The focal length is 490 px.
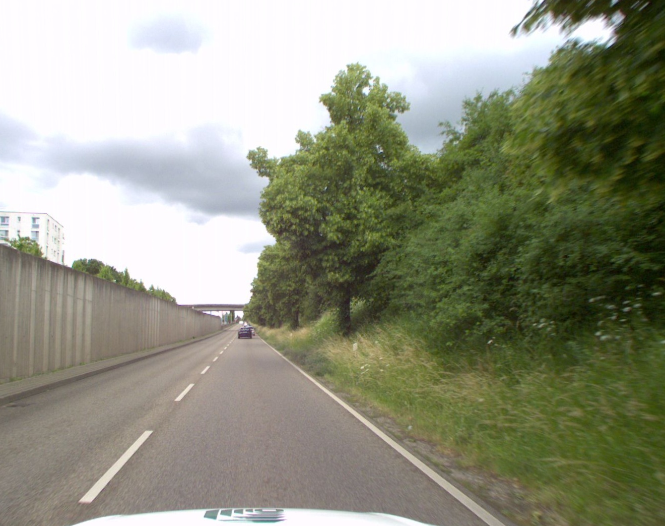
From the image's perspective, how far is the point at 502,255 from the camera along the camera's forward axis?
9.93 metres

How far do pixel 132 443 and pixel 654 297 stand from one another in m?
7.08

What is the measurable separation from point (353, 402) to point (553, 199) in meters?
6.51

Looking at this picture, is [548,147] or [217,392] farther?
[217,392]

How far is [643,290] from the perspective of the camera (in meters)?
8.15

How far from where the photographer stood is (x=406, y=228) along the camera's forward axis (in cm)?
1881

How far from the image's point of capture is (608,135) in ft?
12.6

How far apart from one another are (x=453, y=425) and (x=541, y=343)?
8.26ft

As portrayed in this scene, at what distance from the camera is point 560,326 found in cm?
854

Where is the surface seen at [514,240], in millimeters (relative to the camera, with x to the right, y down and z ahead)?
(3158, -326, 9869)

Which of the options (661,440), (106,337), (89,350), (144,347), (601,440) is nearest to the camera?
(601,440)

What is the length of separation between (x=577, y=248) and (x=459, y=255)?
3075 mm

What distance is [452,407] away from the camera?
830 centimetres

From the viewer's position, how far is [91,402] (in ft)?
29.6

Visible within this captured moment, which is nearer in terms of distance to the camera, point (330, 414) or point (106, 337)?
point (330, 414)

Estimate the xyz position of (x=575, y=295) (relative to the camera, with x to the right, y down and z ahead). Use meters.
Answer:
(3.63, 0.57, 8.51)

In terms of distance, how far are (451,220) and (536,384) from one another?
6188 millimetres

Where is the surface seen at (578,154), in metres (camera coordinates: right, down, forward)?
(1.64, -0.71, 3.93)

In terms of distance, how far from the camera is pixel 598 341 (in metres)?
7.69

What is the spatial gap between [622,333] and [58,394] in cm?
1062

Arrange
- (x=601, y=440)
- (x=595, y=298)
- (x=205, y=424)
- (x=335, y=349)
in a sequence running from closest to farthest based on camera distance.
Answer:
1. (x=601, y=440)
2. (x=205, y=424)
3. (x=595, y=298)
4. (x=335, y=349)

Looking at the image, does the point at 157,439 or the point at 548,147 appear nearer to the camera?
the point at 548,147

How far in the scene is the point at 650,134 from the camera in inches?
140
